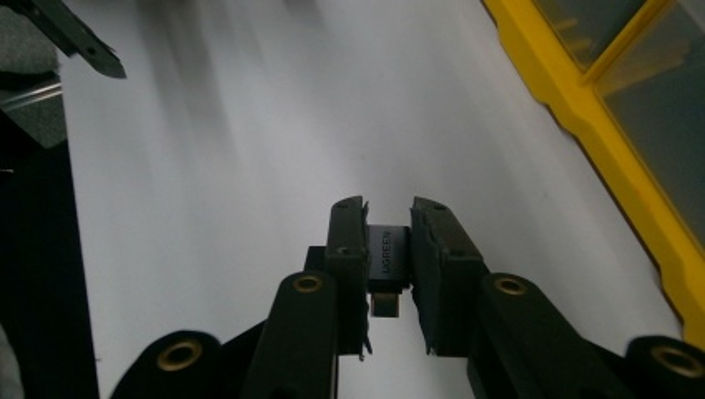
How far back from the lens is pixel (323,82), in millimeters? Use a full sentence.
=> From the viewpoint of this photo, pixel (323,82) is 235 millimeters away.
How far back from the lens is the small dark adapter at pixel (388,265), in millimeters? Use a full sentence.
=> From the viewpoint of this photo, the small dark adapter at pixel (388,265) is 87 millimeters away.
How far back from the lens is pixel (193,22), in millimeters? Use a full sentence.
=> From the viewpoint of this photo, pixel (193,22) is 257 millimeters away.
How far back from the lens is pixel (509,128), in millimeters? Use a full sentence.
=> From the viewpoint of this photo, pixel (509,128) is 217 millimeters away.
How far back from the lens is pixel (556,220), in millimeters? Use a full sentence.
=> From the viewpoint of this photo, pixel (556,220) is 198 millimeters away.
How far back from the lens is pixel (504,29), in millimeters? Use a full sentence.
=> From the viewpoint of this photo, pixel (504,29) is 225 millimeters away.
